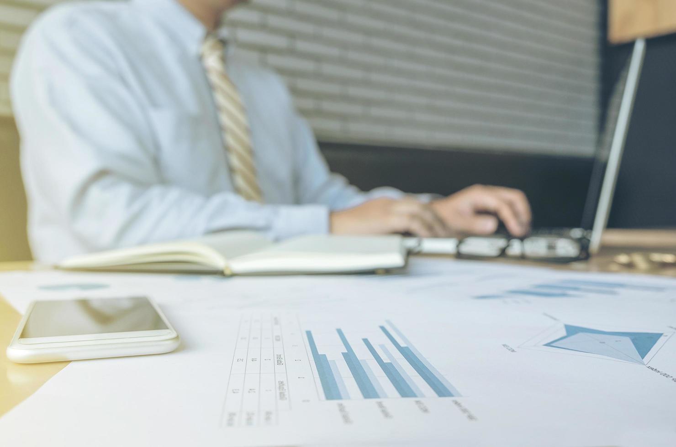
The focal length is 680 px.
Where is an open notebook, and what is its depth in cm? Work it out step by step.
Location: (253, 255)
Edges: (56, 266), (405, 252)
Size in the image = √((405 - 56)² + (266 - 252)²) = 349 px
True size ≈ 28.3 cm
Distance = focal length · true size / size in the image = 680 · 28.3 / 349 = 55.1 cm
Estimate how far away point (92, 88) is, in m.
0.78
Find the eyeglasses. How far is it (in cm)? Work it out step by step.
Location: (526, 248)
Edges: (457, 248), (587, 248)
Size in the image = 587 - 457 = 130 px
True size ≈ 12.5 cm
Distance = focal length · true size / size in the image = 680 · 12.5 / 130 = 65.4 cm
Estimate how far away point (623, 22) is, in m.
0.72
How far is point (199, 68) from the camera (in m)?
0.96
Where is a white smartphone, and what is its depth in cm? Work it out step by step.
Location: (91, 330)
Edges: (12, 338), (170, 324)
Size in the image = √((170 - 12)² + (338 - 324)²) = 159 px
True size ≈ 8.3 cm
Distance = focal length · true size / size in the image = 680 · 8.3 / 159 = 35.5 cm
